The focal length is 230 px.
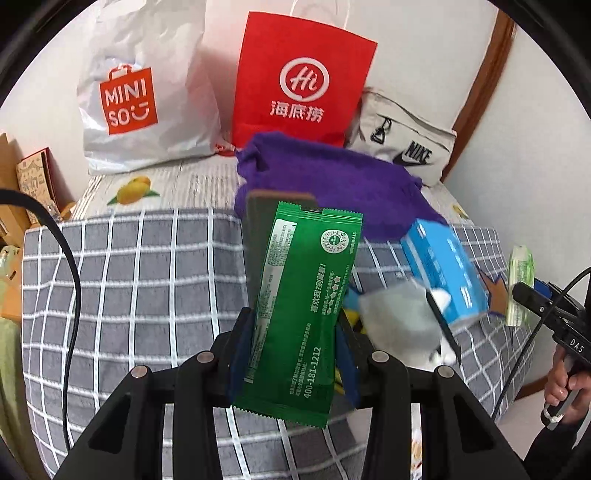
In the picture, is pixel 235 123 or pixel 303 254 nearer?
pixel 303 254

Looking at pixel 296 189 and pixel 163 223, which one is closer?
pixel 163 223

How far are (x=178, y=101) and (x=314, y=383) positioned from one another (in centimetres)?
34.3

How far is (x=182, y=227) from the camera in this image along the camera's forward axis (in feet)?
0.778

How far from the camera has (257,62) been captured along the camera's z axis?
0.877 ft

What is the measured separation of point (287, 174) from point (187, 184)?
0.165 metres

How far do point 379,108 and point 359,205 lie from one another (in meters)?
0.246

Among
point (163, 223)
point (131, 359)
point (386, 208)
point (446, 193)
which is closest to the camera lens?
point (131, 359)

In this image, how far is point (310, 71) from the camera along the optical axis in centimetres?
28.9

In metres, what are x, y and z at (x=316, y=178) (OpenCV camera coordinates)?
(0.042, -0.137, 0.378)

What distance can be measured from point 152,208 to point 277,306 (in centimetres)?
25.2

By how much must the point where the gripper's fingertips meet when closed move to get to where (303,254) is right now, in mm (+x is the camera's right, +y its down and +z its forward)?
(6, -36, -16)

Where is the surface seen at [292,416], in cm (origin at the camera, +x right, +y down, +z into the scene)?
(0.0, 7.5, 8.7)

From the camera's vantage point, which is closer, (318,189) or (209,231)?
(209,231)

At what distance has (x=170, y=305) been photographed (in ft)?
0.640

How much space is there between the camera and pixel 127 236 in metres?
0.212

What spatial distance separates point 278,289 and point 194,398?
0.068m

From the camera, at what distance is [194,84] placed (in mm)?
229

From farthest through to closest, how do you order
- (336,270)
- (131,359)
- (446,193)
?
(446,193), (131,359), (336,270)

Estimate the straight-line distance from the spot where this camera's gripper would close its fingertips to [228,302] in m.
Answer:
0.102

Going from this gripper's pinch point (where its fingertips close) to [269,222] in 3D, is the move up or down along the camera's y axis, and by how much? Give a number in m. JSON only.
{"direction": "up", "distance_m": 0.066}

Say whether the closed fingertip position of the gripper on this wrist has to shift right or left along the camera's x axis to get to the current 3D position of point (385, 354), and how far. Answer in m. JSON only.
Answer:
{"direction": "right", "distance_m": 0.036}

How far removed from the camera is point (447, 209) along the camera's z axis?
473 mm

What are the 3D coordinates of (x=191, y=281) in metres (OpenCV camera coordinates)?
(-0.101, 0.025, 0.213)

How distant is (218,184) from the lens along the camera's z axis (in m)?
0.320

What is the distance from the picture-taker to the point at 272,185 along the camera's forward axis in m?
0.334

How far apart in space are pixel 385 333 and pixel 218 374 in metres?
0.159
